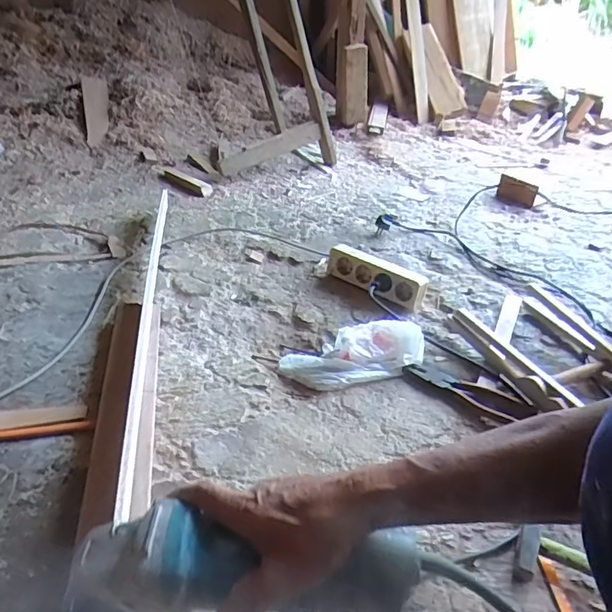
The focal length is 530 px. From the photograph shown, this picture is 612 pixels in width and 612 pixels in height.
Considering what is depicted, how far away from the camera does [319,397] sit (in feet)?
2.488

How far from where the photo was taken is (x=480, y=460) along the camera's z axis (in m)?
0.365

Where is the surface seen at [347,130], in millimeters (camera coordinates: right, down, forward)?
(136, -581, 1746)

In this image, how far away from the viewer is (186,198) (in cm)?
129.3

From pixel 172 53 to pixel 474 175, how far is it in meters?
1.122

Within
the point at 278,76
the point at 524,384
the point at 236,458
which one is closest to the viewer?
the point at 236,458

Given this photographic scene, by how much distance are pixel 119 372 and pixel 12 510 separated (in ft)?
0.694

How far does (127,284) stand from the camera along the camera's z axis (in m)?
0.962

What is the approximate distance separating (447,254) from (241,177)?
614 millimetres

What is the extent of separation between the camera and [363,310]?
95.6cm

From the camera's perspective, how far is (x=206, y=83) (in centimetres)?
175.0

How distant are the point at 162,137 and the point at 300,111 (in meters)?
0.525

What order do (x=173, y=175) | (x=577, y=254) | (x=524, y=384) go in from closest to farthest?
(x=524, y=384), (x=577, y=254), (x=173, y=175)

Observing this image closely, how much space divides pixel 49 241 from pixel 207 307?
0.418m

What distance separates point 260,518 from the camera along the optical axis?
37.1 centimetres

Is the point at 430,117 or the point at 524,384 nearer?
the point at 524,384

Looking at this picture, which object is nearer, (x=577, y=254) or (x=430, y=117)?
(x=577, y=254)

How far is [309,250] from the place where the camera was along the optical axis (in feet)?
3.649

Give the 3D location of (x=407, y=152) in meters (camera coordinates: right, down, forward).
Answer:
(0.326, -0.494, 1.698)

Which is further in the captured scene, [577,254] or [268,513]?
[577,254]

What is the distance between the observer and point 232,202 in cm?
130.5

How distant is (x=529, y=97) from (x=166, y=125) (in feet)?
4.783

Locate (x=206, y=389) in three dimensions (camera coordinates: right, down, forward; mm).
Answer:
(-141, 119, 746)
